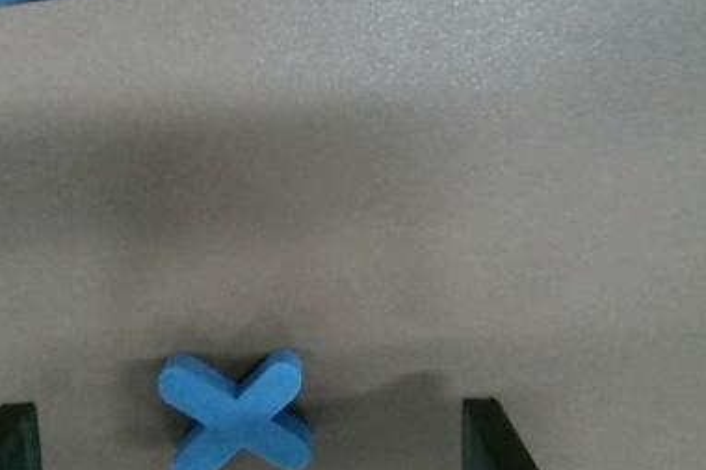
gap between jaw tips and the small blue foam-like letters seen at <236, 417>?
Approximately 0.9 cm
